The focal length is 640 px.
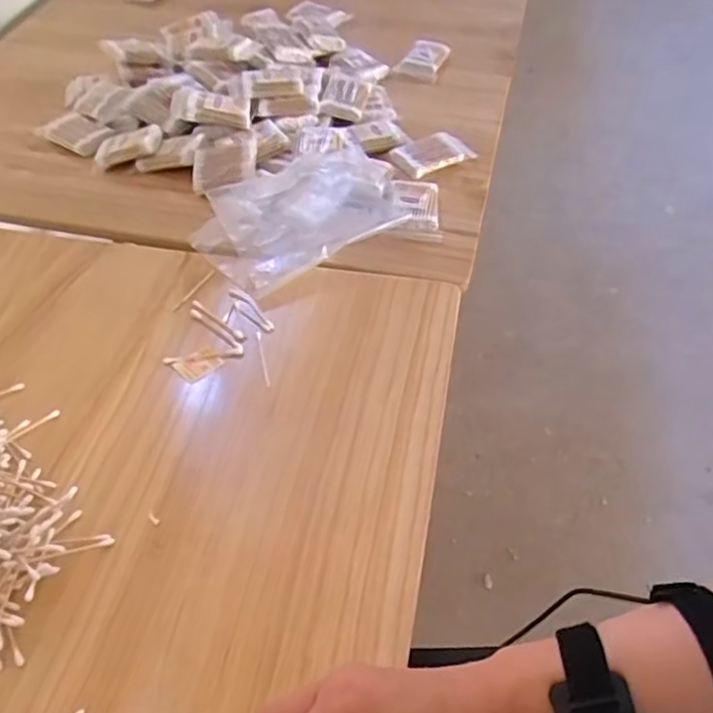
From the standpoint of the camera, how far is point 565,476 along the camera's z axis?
3.696ft

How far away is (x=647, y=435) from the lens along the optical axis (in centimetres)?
117.0

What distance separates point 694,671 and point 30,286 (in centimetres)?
66.7

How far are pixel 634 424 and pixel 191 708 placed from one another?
1.029 m

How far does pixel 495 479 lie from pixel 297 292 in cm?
61.6

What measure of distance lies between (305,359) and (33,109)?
0.616 meters

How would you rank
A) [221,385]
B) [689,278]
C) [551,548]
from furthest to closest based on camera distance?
[689,278] > [551,548] > [221,385]

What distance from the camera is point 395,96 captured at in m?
0.921

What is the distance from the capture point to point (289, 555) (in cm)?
46.2

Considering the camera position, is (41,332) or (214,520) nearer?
(214,520)

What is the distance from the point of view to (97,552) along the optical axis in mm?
460

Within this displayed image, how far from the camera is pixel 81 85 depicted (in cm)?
94.0

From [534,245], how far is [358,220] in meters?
0.972

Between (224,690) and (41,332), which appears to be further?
(41,332)

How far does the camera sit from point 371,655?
409mm

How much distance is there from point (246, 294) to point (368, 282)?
5.03 inches

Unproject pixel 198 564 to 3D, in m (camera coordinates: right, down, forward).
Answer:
(-0.114, 0.151, 0.456)

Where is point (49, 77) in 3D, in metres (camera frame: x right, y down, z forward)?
(-0.461, -0.417, 1.016)

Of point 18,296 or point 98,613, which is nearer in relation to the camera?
point 98,613

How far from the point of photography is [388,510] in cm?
48.4

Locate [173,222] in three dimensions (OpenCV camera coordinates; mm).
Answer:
(-207, -150, 747)

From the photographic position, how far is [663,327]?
4.705 feet

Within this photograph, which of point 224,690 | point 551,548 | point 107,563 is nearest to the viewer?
point 224,690
